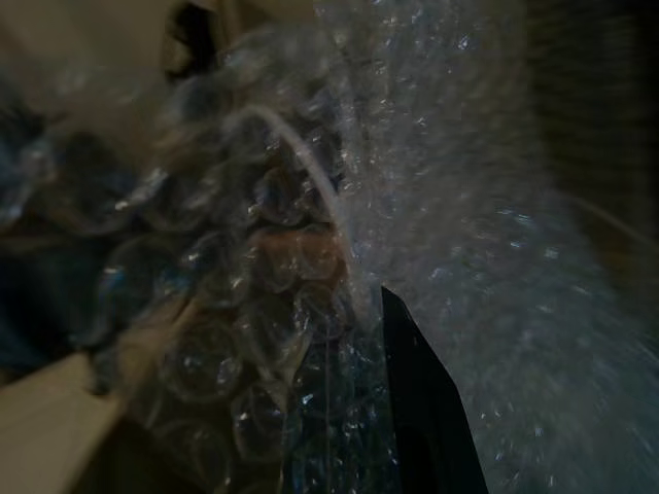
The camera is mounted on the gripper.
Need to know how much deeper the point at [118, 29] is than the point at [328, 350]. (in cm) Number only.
73.2
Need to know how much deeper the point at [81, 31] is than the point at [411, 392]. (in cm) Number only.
74.8
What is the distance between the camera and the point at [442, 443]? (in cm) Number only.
6.6
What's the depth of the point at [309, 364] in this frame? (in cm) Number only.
7.8
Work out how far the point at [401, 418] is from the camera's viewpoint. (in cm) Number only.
6.7
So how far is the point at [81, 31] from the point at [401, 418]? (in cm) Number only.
100.6
